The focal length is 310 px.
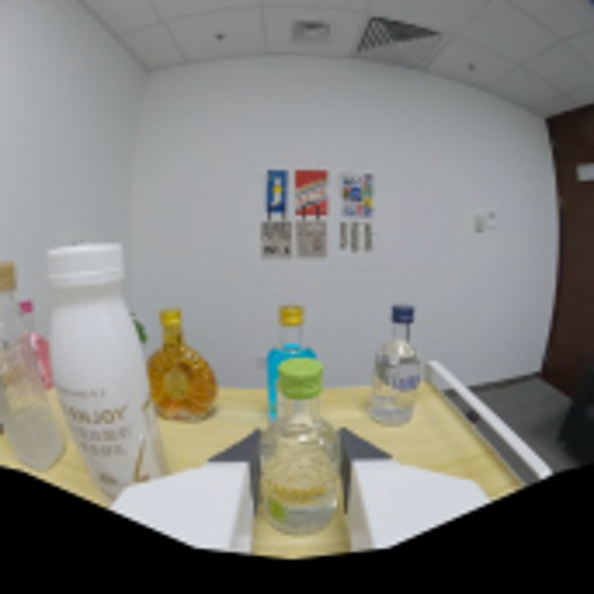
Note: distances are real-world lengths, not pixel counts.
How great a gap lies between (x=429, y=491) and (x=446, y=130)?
2.38m

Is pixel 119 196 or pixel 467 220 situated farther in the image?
pixel 467 220

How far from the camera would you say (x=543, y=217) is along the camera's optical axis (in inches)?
75.37

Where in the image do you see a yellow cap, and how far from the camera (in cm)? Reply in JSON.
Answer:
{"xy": [290, 314], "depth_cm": 21.8}

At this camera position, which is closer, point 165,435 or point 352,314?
point 165,435

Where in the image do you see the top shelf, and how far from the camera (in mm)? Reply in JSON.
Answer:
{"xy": [456, 422], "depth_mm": 222}

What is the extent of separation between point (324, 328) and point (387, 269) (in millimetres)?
572

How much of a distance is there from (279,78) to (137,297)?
1.82 m

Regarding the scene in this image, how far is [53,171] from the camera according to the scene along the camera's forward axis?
96.6 centimetres

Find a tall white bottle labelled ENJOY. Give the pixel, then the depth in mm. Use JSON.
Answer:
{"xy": [95, 387], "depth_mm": 105}

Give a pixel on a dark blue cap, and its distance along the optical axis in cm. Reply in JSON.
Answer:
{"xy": [404, 314], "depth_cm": 22.1}

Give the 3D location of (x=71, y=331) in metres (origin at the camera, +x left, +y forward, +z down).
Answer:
(0.095, 0.101, 0.016)

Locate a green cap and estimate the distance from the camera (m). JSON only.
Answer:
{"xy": [300, 380], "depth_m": 0.117}

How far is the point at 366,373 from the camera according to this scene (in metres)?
2.08

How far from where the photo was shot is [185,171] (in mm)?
1776

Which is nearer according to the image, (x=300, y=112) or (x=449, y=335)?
(x=300, y=112)

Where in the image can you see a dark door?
(592, 262)

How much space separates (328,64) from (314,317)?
1.81 metres

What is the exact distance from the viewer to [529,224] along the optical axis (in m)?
1.92

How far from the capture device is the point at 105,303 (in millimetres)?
113

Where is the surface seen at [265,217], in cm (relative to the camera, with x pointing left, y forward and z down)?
(19.6, 185.6, -50.2)

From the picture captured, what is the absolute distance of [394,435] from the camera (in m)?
0.21

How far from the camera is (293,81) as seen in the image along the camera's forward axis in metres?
1.69
